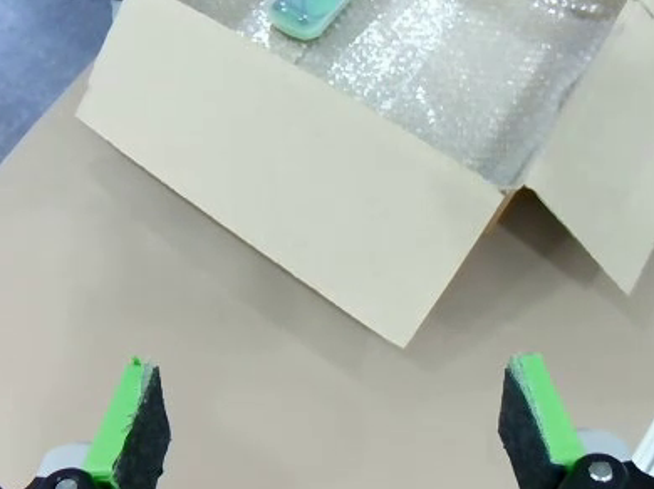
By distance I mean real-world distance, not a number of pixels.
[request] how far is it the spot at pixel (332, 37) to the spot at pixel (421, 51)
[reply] Approximately 3.2 inches.
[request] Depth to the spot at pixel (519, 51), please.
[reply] Maybe 20.3 inches.
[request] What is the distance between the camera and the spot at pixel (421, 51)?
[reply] It's roughly 20.5 inches from the lens.
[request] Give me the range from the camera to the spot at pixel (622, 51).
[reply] Roughly 16.4 inches.
